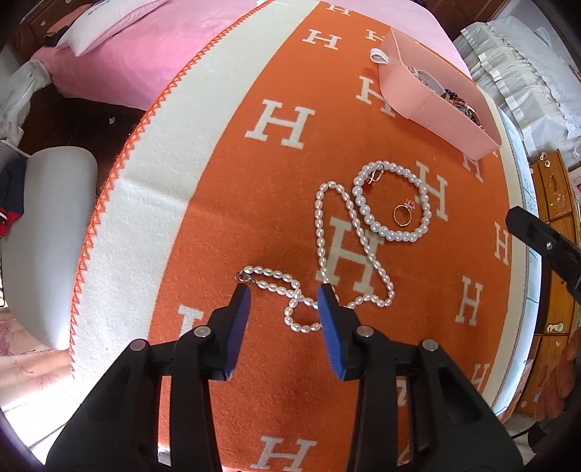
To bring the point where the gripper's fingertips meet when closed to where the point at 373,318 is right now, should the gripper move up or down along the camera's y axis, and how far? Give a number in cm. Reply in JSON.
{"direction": "down", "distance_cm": 3.0}

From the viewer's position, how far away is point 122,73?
396 mm

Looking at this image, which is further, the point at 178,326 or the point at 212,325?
the point at 178,326

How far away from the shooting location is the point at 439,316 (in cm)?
15.0

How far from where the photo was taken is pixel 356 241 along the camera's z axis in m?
0.152

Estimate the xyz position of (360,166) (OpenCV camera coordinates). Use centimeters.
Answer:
(6.0, -5.0, 16.7)

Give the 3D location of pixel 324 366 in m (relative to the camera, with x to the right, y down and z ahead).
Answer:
(0.027, 0.094, 0.130)

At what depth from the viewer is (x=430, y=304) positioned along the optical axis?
0.151m

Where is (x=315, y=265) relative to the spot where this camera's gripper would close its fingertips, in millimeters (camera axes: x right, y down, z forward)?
(20, -11, 14)

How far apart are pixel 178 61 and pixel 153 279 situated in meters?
0.531

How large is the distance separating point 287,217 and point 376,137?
11.3 centimetres

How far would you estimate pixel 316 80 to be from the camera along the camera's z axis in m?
0.184

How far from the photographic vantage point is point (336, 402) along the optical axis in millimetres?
124

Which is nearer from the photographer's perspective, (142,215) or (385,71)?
(142,215)

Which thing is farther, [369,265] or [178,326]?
[369,265]

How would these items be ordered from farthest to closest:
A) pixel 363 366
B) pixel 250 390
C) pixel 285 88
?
pixel 285 88 → pixel 250 390 → pixel 363 366

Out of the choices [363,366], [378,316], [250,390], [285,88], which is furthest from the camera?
[285,88]

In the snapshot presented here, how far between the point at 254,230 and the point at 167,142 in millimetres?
100

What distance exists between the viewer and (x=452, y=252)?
165 mm

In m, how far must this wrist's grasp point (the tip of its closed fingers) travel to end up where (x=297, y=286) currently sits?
0.012

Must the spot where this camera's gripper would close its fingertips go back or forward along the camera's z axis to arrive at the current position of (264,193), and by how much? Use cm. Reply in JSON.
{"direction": "forward", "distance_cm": 2.0}

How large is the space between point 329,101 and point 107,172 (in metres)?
1.047

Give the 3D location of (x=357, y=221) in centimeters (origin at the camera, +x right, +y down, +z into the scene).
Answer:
(5.1, -0.5, 15.3)

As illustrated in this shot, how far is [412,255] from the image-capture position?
0.157 m

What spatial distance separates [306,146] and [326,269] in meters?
0.093

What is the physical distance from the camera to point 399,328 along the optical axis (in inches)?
5.62

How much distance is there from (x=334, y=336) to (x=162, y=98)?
0.220m
